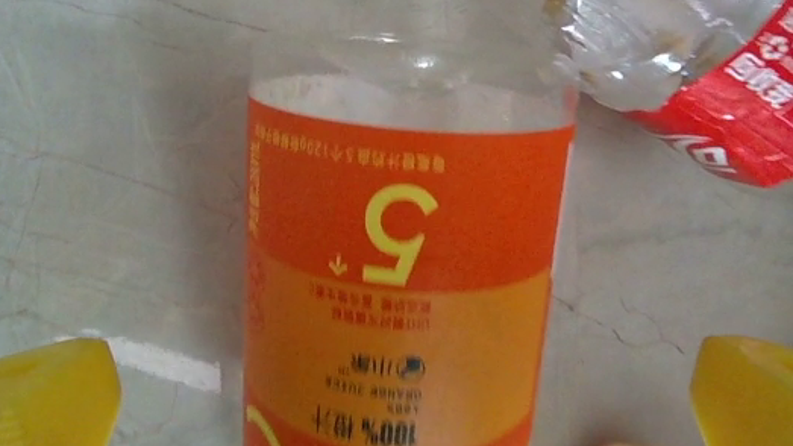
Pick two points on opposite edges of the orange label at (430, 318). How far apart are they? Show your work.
Physical size ~ 5.0 cm
Opposite edges: (248, 302), (544, 328)
Size in pixels = sqrt((544 - 248)**2 + (328 - 302)**2) = 297 px
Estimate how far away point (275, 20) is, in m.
0.132
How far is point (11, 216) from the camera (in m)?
0.118
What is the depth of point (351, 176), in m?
0.083
